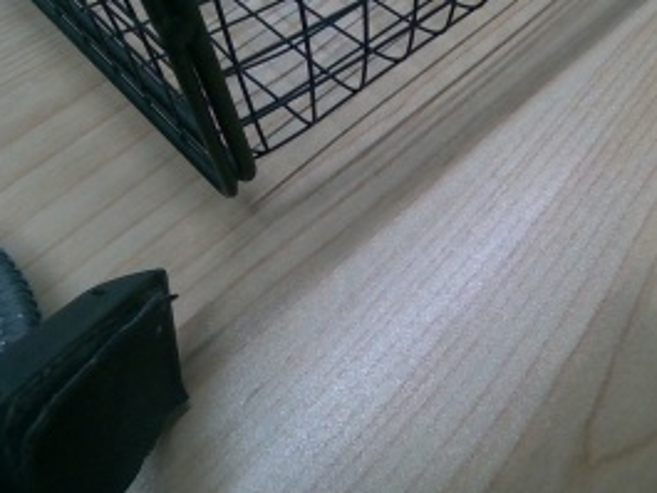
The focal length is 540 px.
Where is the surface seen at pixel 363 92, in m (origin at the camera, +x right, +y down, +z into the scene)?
(0.008, -0.036, 0.125)

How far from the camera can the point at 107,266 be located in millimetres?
110

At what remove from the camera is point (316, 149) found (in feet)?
0.389

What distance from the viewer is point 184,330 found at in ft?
0.334

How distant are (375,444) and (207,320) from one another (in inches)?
1.51

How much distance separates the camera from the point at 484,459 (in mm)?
86

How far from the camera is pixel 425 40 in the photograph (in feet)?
0.429

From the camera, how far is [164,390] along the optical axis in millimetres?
83

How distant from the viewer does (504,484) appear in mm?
83

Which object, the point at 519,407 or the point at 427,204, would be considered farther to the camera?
the point at 427,204

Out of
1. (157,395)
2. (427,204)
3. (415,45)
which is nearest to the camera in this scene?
(157,395)

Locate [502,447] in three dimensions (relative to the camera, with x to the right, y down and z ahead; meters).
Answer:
(0.029, 0.033, 0.086)

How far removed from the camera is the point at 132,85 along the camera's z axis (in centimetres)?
12.4

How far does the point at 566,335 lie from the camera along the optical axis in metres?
0.094

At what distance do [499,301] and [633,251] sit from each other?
0.029m

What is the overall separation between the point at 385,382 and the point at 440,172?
4.6 cm

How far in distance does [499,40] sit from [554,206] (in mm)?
49

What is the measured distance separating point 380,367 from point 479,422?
19 millimetres

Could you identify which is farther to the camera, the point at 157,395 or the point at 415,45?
the point at 415,45

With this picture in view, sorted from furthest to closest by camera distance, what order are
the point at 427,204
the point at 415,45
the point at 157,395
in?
the point at 415,45
the point at 427,204
the point at 157,395

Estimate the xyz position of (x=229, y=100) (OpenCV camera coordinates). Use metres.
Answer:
(-0.015, -0.022, 0.085)

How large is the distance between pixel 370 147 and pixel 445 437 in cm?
6.2
